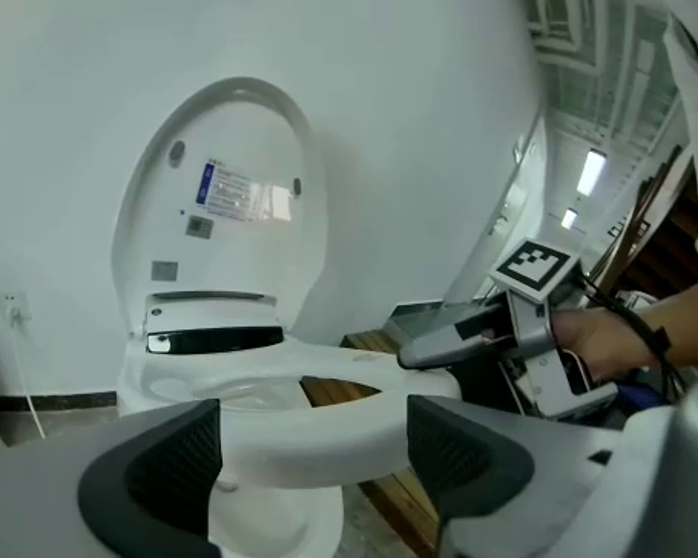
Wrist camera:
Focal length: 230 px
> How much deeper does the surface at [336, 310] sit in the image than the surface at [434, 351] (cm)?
~85.1 cm
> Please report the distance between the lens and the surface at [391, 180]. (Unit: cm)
~83.4 cm
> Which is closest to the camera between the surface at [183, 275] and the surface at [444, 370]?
The surface at [444, 370]
